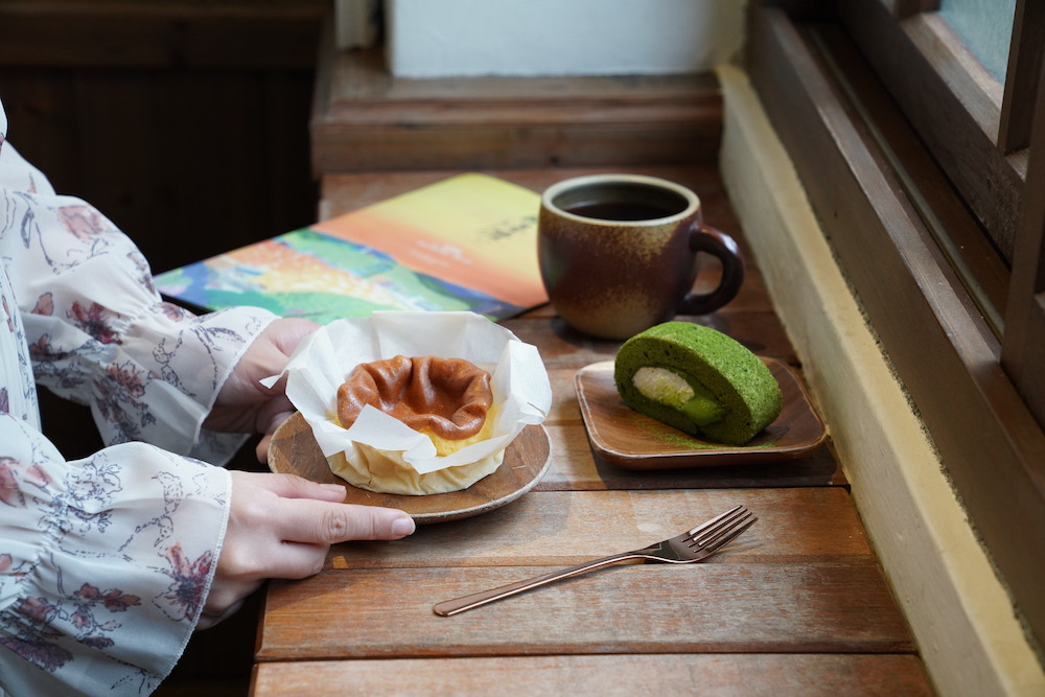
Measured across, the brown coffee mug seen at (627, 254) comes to 11.7 cm.
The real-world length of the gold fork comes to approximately 15.8 cm.
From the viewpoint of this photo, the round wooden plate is 79.9 cm away.
